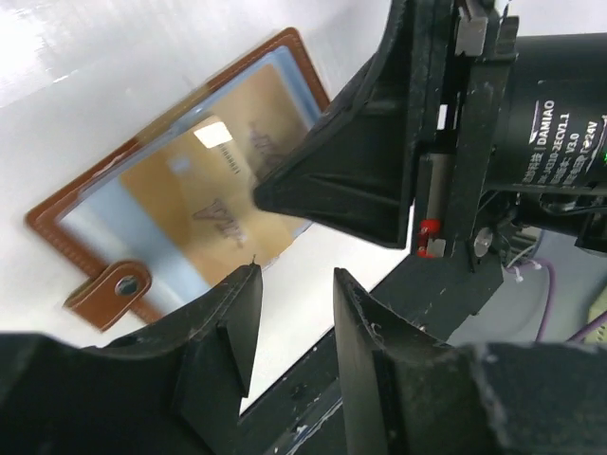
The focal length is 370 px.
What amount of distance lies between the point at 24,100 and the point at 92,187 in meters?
0.040

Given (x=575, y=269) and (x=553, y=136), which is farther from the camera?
(x=575, y=269)

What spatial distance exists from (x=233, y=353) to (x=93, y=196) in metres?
0.112

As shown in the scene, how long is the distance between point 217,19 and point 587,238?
324 mm

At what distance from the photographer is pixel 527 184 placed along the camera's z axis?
0.430 ft

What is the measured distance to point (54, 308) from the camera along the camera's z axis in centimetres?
16.9

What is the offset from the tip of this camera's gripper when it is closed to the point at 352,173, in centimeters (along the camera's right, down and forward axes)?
(2.4, -4.0, 0.8)

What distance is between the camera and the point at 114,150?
0.166 m

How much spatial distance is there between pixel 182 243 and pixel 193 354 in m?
0.128

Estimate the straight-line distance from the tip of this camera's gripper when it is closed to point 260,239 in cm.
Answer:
6.5

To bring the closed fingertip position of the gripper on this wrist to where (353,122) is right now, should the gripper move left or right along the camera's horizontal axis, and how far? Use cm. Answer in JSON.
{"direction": "right", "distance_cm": 2.2}

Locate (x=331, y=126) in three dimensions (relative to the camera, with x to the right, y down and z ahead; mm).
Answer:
(9, -41, 147)

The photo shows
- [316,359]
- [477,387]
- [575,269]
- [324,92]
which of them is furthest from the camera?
[575,269]

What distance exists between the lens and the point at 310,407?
0.289m

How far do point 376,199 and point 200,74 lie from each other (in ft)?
0.341

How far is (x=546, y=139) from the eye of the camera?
118mm

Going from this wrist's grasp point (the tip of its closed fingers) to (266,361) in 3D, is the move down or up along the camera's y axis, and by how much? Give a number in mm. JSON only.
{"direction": "down", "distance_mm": 72}

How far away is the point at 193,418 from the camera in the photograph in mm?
67

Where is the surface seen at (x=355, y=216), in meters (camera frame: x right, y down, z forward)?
(0.022, -0.007, 0.172)

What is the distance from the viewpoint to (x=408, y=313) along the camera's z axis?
328mm

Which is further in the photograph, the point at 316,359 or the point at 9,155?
the point at 316,359

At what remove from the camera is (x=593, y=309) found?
0.612 metres

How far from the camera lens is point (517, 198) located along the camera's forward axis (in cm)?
36.0

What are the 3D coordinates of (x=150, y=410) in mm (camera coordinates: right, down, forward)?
(-24, 28, 56)

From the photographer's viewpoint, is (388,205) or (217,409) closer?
(217,409)

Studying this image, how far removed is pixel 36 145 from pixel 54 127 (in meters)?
0.010

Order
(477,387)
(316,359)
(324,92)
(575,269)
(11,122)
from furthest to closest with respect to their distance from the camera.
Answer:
(575,269) → (316,359) → (324,92) → (11,122) → (477,387)
